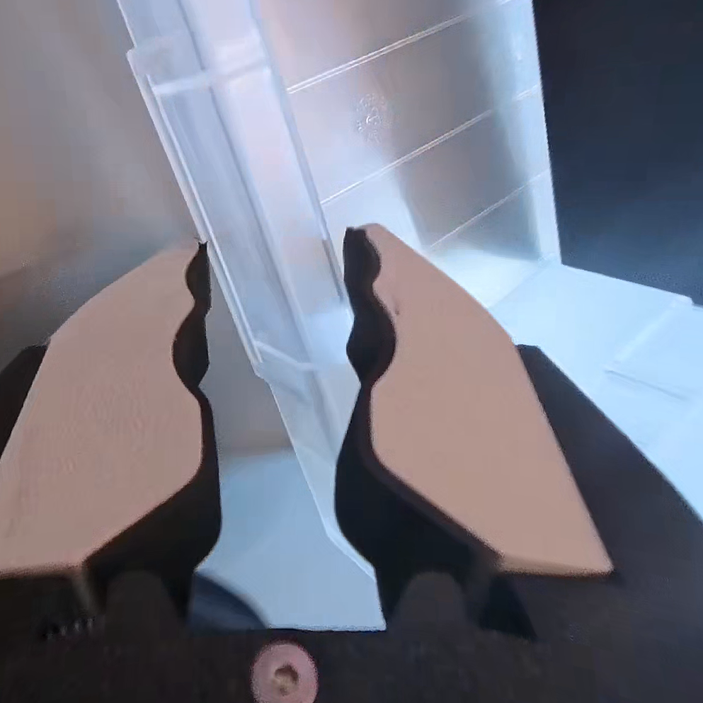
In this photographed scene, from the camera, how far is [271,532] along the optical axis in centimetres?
19.6

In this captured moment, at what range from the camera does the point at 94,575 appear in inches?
2.49

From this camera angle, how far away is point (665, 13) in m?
0.17

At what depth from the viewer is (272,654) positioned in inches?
2.18

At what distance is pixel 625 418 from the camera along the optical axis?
203mm

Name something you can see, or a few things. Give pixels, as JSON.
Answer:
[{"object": "clear plastic bin", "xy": [230, 115]}]

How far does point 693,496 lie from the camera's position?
0.587 feet

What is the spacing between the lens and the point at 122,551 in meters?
0.07
